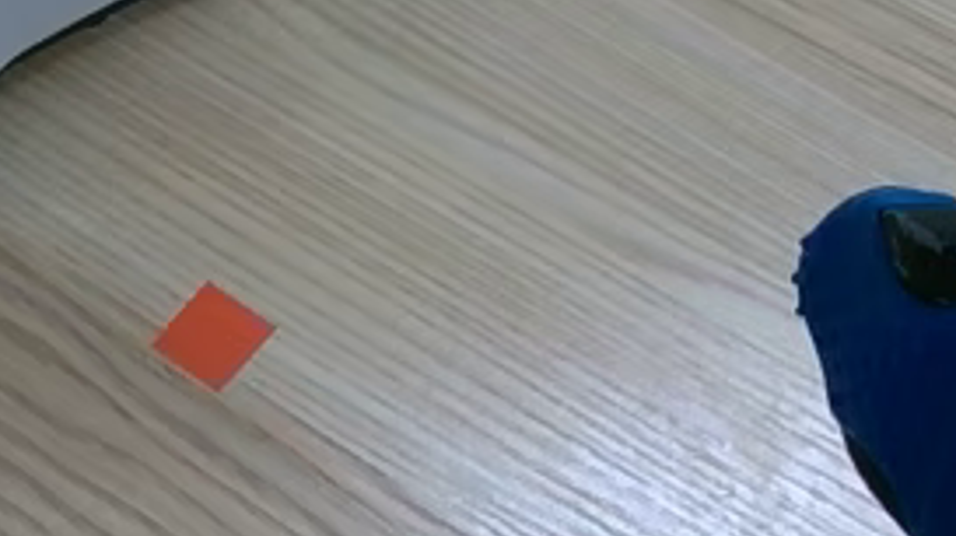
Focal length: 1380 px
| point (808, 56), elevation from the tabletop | 0 millimeters |
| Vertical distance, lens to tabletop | 281 millimeters |
